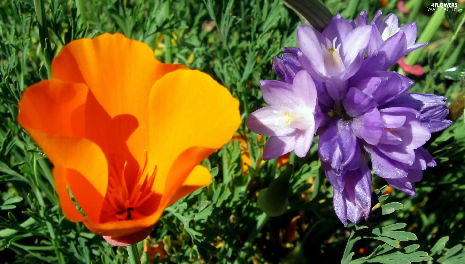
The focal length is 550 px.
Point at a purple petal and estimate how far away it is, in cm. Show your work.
Position in the image: (354, 194)
Opposite edges: (345, 226), (365, 158)
Size in pixels = √((365 - 345)² + (226 - 158)²) = 71 px
Real size ≈ 1.7 cm
Depth = focal length · real size / size in pixels = 550 · 1.7 / 71 = 13.2 cm
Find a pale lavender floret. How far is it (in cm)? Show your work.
Position in the image: (287, 116)
Opposite edges: (275, 157), (301, 70)
Size in pixels = √((301 - 275)² + (157 - 70)²) = 91 px
Real size ≈ 2.1 cm
Depth = focal length · real size / size in pixels = 550 · 2.1 / 91 = 12.7 cm
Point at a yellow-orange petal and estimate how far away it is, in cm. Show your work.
Position in the image: (65, 140)
Opposite edges: (41, 82), (98, 217)
Size in pixels = √((98 - 41)² + (217 - 82)²) = 147 px
Real size ≈ 3.1 cm
Depth = focal length · real size / size in pixels = 550 · 3.1 / 147 = 11.6 cm
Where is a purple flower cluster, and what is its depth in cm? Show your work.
Position in the image: (350, 108)
Opposite edges: (308, 26), (412, 195)
Size in pixels = √((412 - 308)² + (195 - 26)²) = 198 px
Real size ≈ 4.6 cm
Depth = focal length · real size / size in pixels = 550 · 4.6 / 198 = 12.8 cm
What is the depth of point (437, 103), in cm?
12.8
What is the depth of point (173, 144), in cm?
13.6
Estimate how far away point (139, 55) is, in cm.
13.4
